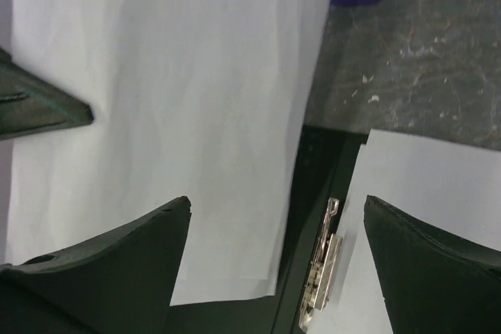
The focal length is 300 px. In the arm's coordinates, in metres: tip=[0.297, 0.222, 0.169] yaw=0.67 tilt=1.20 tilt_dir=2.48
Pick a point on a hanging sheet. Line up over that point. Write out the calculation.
Hanging sheet: pixel (158, 133)
Where the gripper would land: (367, 221)
Error right in the picture ≈ -0.106 m
Error up in the picture ≈ 0.060 m
Picture right, in the arm's axes = (cos(yaw), sin(yaw)) = (cos(0.67), sin(0.67)) = (0.784, 0.621)
Picture up, in the arm's axes = (-sin(yaw), cos(yaw)) = (-0.621, 0.784)
Move = error right × picture right + error up × picture up = -0.106 × (0.784, 0.621) + 0.060 × (-0.621, 0.784) = (-0.120, -0.019) m
Goal = tip + move = (0.297, 0.222) + (-0.120, -0.019) = (0.177, 0.203) m
Distance to move = √((-0.120)² + (-0.019)²) = 0.121 m
Already lined up (within 0.02 m)? 0.121 ≥ 0.02, so no
